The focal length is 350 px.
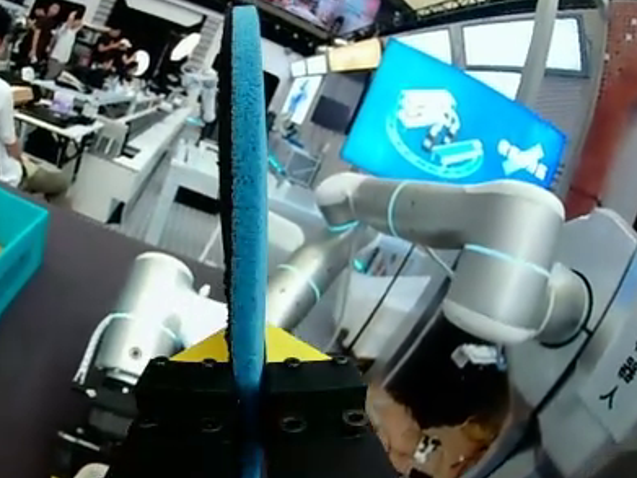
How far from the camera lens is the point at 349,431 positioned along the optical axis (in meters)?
0.074

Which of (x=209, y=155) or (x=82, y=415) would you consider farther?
(x=209, y=155)

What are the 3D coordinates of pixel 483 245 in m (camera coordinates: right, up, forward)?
(0.190, -0.013, 0.366)

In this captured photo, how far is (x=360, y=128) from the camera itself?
1.567m

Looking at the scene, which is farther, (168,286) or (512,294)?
(168,286)

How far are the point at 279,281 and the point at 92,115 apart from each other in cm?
216.6

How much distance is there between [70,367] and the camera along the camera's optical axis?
43.7 cm

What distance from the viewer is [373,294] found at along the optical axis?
2.200 metres

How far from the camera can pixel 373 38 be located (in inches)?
215.92

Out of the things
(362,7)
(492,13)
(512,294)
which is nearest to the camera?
(512,294)

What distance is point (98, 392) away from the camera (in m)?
0.321

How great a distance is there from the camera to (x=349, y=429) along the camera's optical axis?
7.4cm

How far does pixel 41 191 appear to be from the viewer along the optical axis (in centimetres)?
135.7

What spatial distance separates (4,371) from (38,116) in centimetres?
178.4

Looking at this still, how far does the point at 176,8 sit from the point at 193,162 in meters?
5.064

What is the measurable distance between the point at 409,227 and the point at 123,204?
98.32 inches

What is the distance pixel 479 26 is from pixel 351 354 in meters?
3.440

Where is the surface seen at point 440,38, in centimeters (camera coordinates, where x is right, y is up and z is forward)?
(164.0, 237.4, 357.8)

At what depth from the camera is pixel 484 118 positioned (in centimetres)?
145.1

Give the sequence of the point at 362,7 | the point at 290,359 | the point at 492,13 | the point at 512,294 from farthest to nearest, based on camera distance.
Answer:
the point at 362,7 > the point at 492,13 > the point at 512,294 > the point at 290,359

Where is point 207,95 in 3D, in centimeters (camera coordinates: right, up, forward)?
(-104.7, 138.3, 300.1)

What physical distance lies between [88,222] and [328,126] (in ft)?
18.651

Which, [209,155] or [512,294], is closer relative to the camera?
[512,294]
